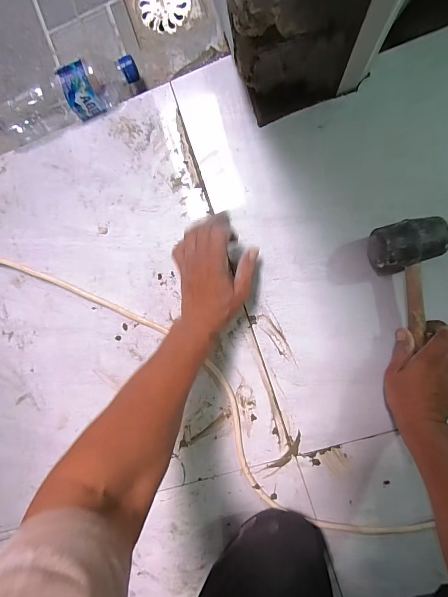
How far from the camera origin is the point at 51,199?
0.54 metres

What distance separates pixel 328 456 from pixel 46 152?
0.65 meters

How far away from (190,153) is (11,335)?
0.41m

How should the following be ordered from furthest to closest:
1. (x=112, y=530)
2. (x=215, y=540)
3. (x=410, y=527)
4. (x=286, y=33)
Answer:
(x=215, y=540), (x=410, y=527), (x=286, y=33), (x=112, y=530)

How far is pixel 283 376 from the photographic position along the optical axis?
0.51 m

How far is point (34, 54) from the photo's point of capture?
0.55 metres

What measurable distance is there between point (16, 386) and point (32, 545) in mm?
426

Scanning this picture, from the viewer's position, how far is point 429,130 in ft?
1.56

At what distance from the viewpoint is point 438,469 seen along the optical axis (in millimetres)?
361

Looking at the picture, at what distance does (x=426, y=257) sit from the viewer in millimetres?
426

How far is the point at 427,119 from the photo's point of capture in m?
0.48

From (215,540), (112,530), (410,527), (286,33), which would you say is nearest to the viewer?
(112,530)

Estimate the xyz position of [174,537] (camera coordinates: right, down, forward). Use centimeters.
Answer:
(-8.4, 40.8, 54.0)

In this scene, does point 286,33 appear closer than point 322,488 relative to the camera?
Yes

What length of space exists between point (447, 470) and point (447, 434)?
0.06 m

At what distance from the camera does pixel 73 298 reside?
542 millimetres

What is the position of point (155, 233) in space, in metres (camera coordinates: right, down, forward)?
(-0.105, -0.099, 0.525)

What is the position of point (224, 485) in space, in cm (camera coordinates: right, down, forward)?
(0.1, 31.0, 52.9)

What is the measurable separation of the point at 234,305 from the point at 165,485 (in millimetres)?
340

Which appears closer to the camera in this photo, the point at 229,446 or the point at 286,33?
the point at 286,33

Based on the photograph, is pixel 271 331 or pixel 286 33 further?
pixel 271 331

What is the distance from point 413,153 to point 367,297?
21.4 cm

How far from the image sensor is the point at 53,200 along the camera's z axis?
1.761 feet
